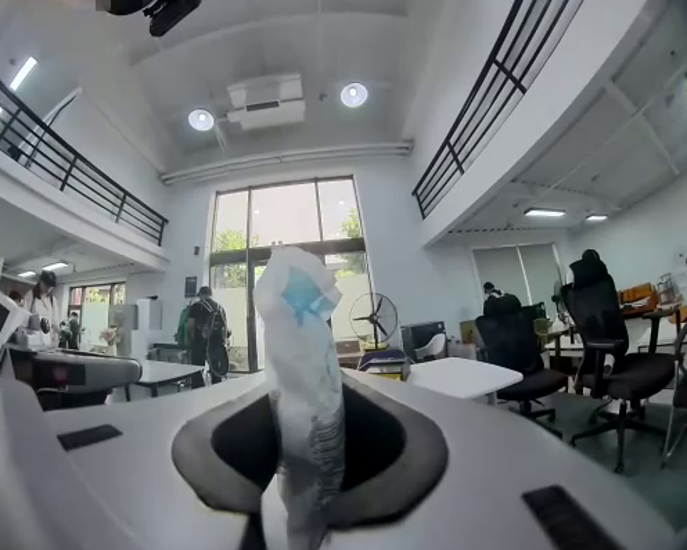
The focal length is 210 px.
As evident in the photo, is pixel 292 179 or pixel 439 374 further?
pixel 292 179

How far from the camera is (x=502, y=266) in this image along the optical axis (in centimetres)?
435.8

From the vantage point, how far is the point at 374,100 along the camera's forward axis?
157.03 inches

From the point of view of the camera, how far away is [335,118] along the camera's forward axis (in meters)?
4.328

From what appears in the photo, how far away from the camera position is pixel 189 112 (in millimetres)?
3171

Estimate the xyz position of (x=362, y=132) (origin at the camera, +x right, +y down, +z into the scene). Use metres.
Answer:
(0.540, -3.518, 4.627)

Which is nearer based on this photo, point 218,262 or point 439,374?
point 439,374

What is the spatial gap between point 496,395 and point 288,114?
498.8 cm

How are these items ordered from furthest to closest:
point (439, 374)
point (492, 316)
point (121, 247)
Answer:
point (121, 247), point (492, 316), point (439, 374)

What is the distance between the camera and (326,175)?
475.5 cm

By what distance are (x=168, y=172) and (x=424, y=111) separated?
6.021 meters

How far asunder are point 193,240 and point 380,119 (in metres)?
5.372

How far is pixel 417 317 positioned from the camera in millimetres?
3956

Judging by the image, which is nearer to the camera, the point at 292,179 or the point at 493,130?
the point at 493,130

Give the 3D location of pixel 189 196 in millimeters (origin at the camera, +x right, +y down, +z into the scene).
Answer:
(-3797, -1973, 4196)

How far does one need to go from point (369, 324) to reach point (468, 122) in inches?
145.68

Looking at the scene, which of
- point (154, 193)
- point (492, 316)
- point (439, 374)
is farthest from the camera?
point (154, 193)

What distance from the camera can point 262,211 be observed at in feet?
14.879

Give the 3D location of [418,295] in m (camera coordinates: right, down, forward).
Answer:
(1.473, 0.406, 4.049)

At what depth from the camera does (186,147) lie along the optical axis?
13.315 ft

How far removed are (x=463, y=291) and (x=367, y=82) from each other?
4.806 m

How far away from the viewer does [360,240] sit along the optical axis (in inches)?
174.78

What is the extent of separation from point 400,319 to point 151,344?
4.902 m
